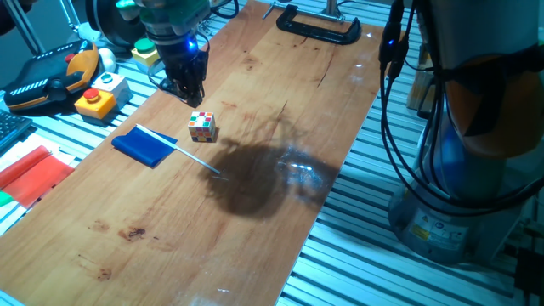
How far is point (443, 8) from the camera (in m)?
0.467
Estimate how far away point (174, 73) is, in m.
0.735
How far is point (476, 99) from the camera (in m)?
0.483
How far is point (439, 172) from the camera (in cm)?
67.4
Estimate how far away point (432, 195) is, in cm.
68.9
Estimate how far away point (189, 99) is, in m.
0.809
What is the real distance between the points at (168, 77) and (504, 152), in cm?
56.6
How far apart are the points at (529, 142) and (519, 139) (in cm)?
1.4
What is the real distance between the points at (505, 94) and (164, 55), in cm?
54.2
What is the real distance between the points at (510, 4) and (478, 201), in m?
0.335
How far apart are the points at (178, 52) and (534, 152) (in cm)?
56.9
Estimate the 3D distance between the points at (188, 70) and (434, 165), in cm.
48.6
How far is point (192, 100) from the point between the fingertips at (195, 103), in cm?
2.4
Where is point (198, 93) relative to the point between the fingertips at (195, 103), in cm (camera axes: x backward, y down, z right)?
2.2, -1.9, 1.0
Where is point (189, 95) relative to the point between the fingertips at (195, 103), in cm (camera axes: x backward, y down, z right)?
4.6, -1.0, -0.3
